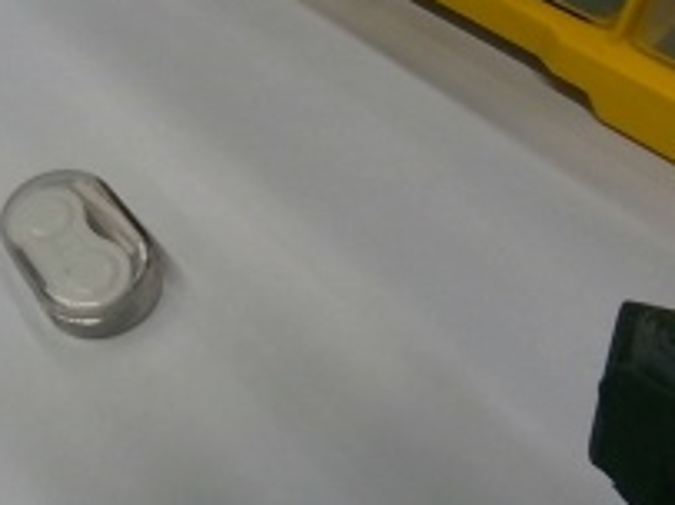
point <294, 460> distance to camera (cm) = 20.7
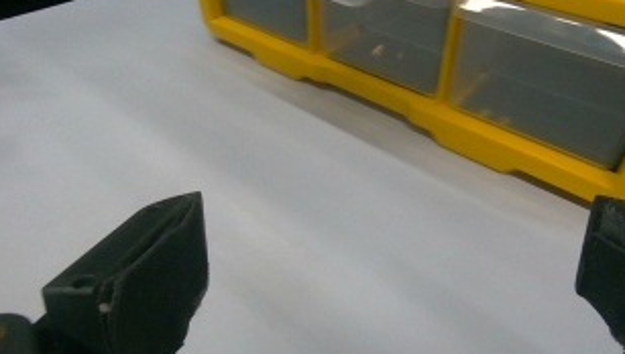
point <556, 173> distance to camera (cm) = 26.0
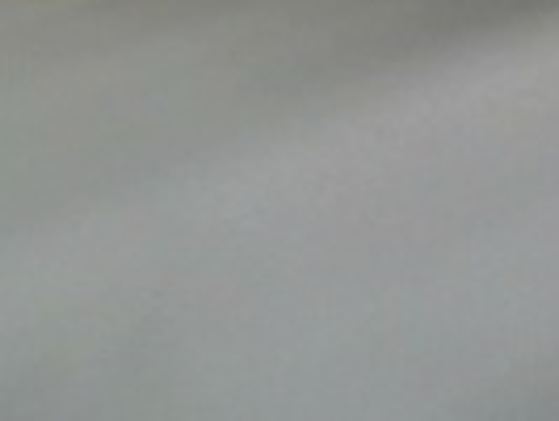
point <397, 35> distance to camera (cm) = 27.5
